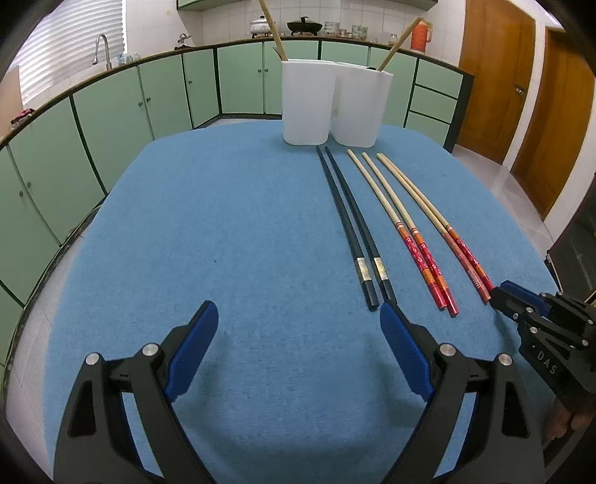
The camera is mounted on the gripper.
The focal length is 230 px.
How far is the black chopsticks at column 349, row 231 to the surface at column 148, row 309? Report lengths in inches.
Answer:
6.9 inches
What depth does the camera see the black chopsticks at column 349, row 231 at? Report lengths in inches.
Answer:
7.5 inches
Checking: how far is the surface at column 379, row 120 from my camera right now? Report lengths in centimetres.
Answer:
28.3 centimetres
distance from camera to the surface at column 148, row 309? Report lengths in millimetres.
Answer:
138 millimetres
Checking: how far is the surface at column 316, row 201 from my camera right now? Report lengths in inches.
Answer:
8.7 inches
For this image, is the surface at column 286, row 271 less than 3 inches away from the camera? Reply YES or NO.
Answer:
NO
